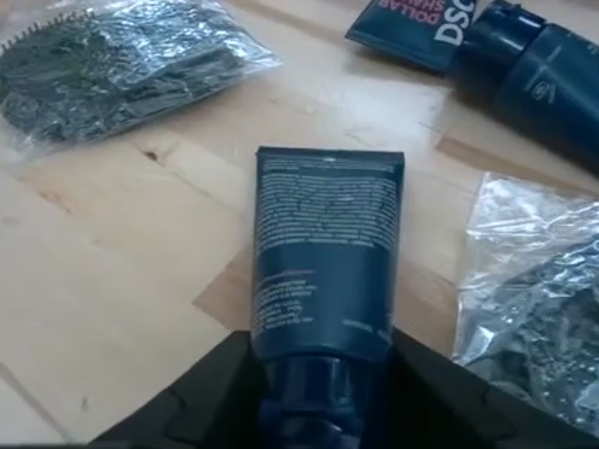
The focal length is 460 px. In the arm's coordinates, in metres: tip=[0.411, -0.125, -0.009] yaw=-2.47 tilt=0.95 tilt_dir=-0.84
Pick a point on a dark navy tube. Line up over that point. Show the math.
Dark navy tube: pixel (322, 270)
Going straight down, the gripper lands at: (316, 340)
Error right in the image: about 0.001 m
Error up in the image: about 0.007 m
Image right, in the arm's axes = (cos(yaw), sin(yaw)) = (cos(-2.47), sin(-2.47)) = (-0.783, -0.622)
Image up, in the arm's axes = (-sin(yaw), cos(yaw)) = (0.622, -0.783)
Move = error right * image right + error up * image up = 0.001 * (-0.783, -0.622) + 0.007 * (0.622, -0.783) = (0.004, -0.006) m
Goal = tip + move = (0.411, -0.125) + (0.004, -0.006) = (0.415, -0.131) m
Distance to move = sqrt(0.004^2 + (-0.006)^2) = 0.007 m
Lined up before moving (within 0.02 m)? 0.007 < 0.02, so yes
